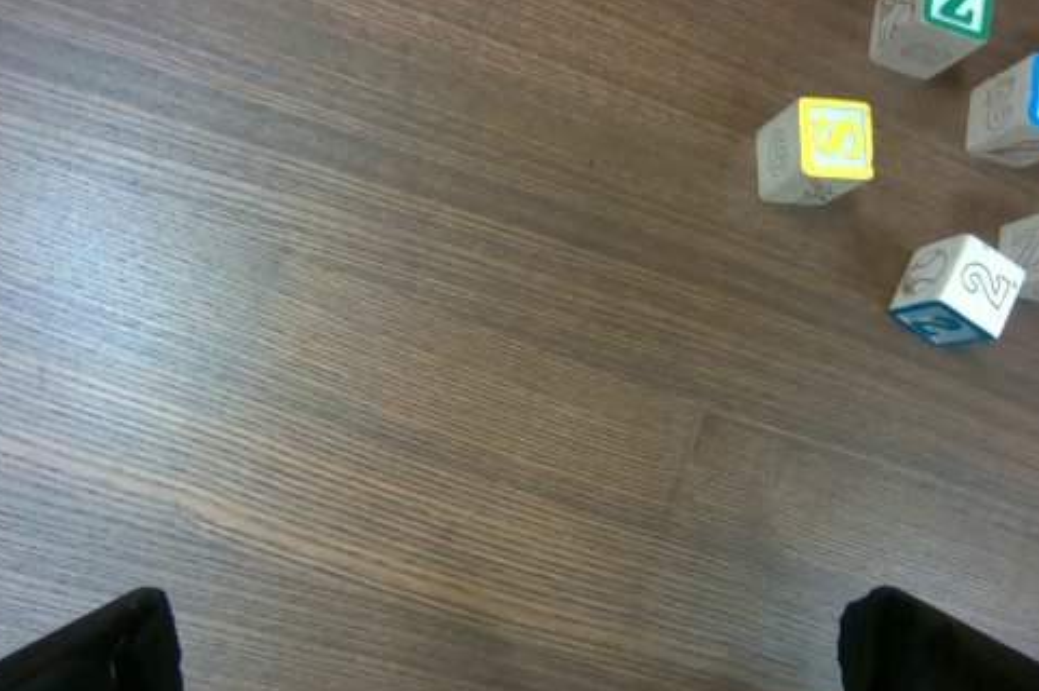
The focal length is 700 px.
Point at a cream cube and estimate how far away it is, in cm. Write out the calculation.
Pixel: (960, 286)
Opposite edges: (933, 341), (982, 243)
Size in pixels = sqrt((982 - 933)^2 + (341 - 243)^2) = 110 px
Physical size ≈ 4.1 cm
Depth = focal length * physical size / size in pixels = 700 * 4.1 / 110 = 26.1 cm
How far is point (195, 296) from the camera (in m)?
0.237
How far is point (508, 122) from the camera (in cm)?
26.4
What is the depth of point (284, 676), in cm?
23.1
